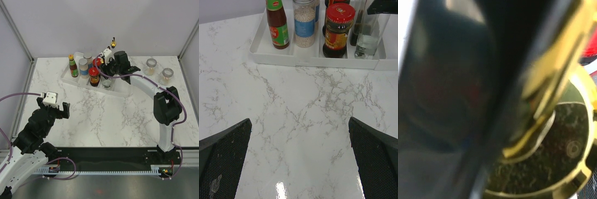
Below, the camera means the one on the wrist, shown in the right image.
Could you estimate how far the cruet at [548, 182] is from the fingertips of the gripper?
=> ~3.9 in
